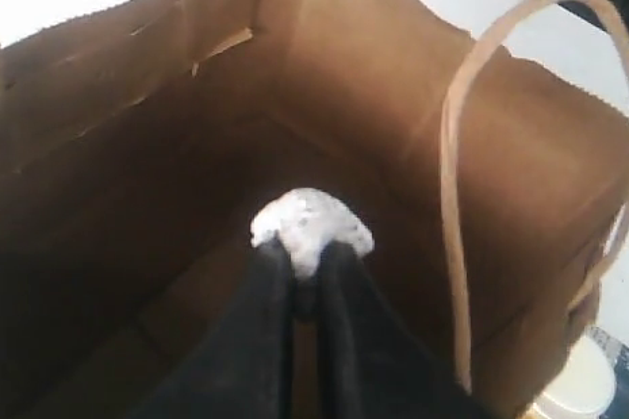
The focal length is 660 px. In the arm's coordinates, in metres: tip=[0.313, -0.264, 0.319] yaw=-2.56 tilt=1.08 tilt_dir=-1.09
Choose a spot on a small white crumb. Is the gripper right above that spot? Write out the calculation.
Small white crumb: pixel (306, 218)
Spot straight below the gripper: below the picture
Offset right in the picture ≈ -0.003 m
Offset up in the picture ≈ 0.007 m
Picture right, in the arm's axes = (cos(yaw), sin(yaw)) = (cos(-2.56), sin(-2.56)) = (-0.836, -0.549)
Picture up, in the arm's axes = (-sin(yaw), cos(yaw)) = (0.549, -0.836)
Move = offset right * picture right + offset up * picture up = -0.003 * (-0.836, -0.549) + 0.007 * (0.549, -0.836) = (0.006, -0.004) m
Target = tip + move = (0.313, -0.264) + (0.006, -0.004) = (0.319, -0.268) m
Distance to move = sqrt(0.006^2 + (-0.004)^2) = 0.007 m
Lined up (within 0.02 m)? 0.007 < 0.02, so yes
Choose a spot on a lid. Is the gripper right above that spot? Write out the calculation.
Lid: pixel (579, 393)
Spot straight below the gripper: below the picture
Offset right in the picture ≈ 0.144 m
Offset up in the picture ≈ 0.041 m
Picture right, in the arm's axes = (cos(yaw), sin(yaw)) = (cos(-2.56), sin(-2.56)) = (-0.836, -0.549)
Picture up, in the arm's axes = (-sin(yaw), cos(yaw)) = (0.549, -0.836)
Move = offset right * picture right + offset up * picture up = 0.144 * (-0.836, -0.549) + 0.041 * (0.549, -0.836) = (-0.098, -0.113) m
Target = tip + move = (0.313, -0.264) + (-0.098, -0.113) = (0.215, -0.377) m
Distance to move = sqrt((-0.098)^2 + (-0.113)^2) = 0.150 m
Lined up (within 0.02 m)? 0.150 >= 0.02, so no
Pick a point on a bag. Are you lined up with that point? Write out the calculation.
Bag: pixel (75, 193)
Spot straight below the gripper: below the picture
Offset right in the picture ≈ -0.070 m
Offset up in the picture ≈ 0.097 m
Picture right, in the arm's axes = (cos(yaw), sin(yaw)) = (cos(-2.56), sin(-2.56)) = (-0.836, -0.549)
Picture up, in the arm's axes = (-sin(yaw), cos(yaw)) = (0.549, -0.836)
Move = offset right * picture right + offset up * picture up = -0.070 * (-0.836, -0.549) + 0.097 * (0.549, -0.836) = (0.112, -0.043) m
Target = tip + move = (0.313, -0.264) + (0.112, -0.043) = (0.425, -0.307) m
Distance to move = sqrt(0.112^2 + (-0.043)^2) = 0.120 m
Lined up (within 0.02 m)? 0.120 >= 0.02, so no
